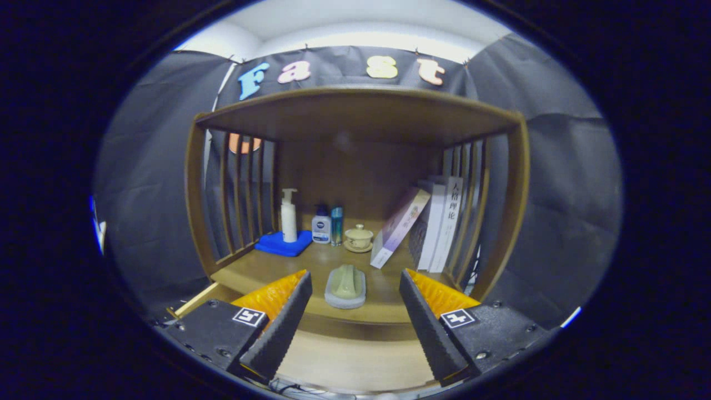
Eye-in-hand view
<question>How far back from the lens is the white pump bottle at x=289, y=215?</question>
<answer>497 mm</answer>
<question>Say the depth of the shelf at x=355, y=114.</question>
<answer>274 mm</answer>
<question>farther from camera: the surface at x=213, y=195 or the lidded tea bowl at x=359, y=238?</question>
<answer>the surface at x=213, y=195</answer>
<question>Which is closest to the camera between the surface at x=386, y=214 and the surface at x=218, y=273?</question>
<answer>the surface at x=218, y=273</answer>
<question>Length of the straight line joining the lidded tea bowl at x=359, y=238 and the surface at x=336, y=215?</question>
<answer>103 mm</answer>
